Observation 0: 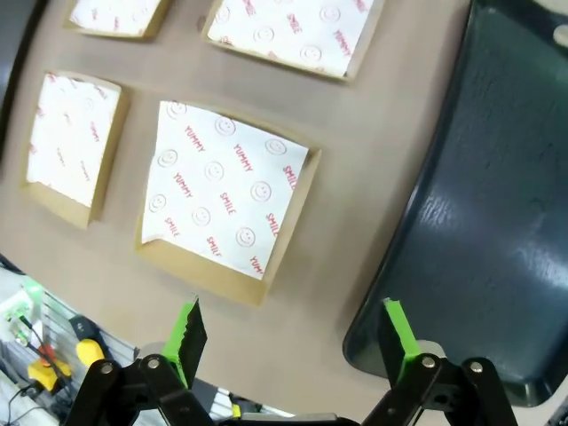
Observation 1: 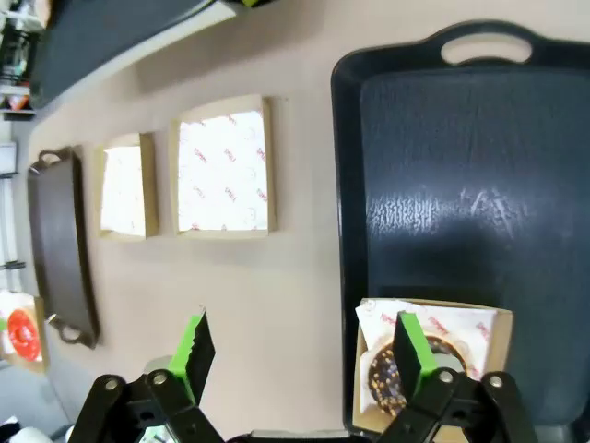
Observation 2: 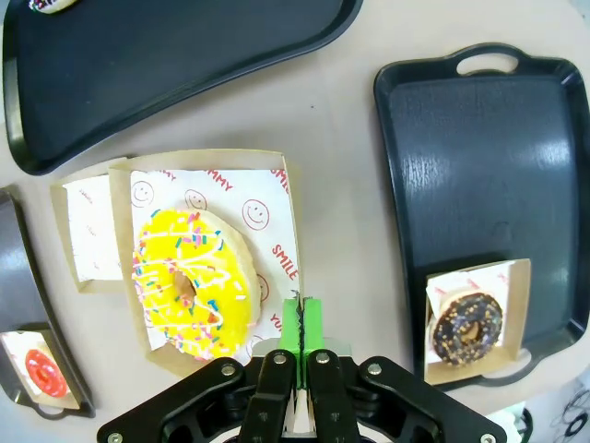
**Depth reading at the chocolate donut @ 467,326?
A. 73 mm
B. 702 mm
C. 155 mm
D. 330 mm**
D. 330 mm

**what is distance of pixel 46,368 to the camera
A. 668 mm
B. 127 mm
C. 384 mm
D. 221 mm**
C. 384 mm

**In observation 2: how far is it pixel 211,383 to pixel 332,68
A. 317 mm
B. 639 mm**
A. 317 mm

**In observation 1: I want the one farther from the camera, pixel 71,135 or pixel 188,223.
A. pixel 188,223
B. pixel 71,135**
B. pixel 71,135

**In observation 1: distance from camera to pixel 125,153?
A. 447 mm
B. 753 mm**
A. 447 mm

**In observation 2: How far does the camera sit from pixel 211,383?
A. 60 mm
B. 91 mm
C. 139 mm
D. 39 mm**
B. 91 mm

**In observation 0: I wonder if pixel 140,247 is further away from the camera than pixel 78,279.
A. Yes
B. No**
B. No

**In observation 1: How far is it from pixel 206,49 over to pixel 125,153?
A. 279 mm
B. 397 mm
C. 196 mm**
C. 196 mm

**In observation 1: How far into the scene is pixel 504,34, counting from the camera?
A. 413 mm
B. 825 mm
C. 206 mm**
C. 206 mm

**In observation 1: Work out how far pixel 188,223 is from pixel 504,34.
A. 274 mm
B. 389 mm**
B. 389 mm

